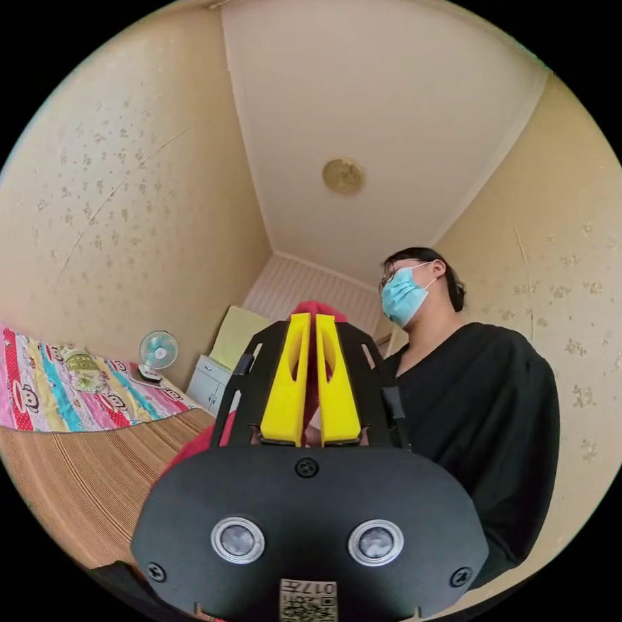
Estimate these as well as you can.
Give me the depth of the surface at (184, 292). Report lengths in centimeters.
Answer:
Approximately 164.0 cm.
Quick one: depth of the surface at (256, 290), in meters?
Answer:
Approximately 3.018 m.
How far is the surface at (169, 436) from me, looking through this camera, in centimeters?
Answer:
Approximately 77.9 cm.
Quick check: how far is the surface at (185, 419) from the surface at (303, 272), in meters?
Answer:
Approximately 2.693 m.
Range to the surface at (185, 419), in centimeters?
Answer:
Approximately 103.8 cm.
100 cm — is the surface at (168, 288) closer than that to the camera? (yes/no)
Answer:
No.
